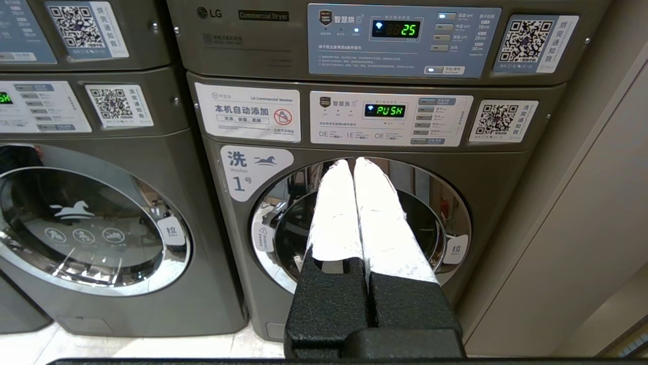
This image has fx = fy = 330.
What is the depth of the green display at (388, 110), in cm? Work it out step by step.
True size ≈ 6.8 cm
Opposite edges: (365, 110), (404, 111)
Size in pixels = √((404 − 365)² + (111 − 110)²) = 39 px
Distance = focal length × true size / size in pixels = 330 × 6.8 / 39 = 57.5 cm
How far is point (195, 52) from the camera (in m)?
0.53
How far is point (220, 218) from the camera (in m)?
0.86
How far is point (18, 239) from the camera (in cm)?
84.3
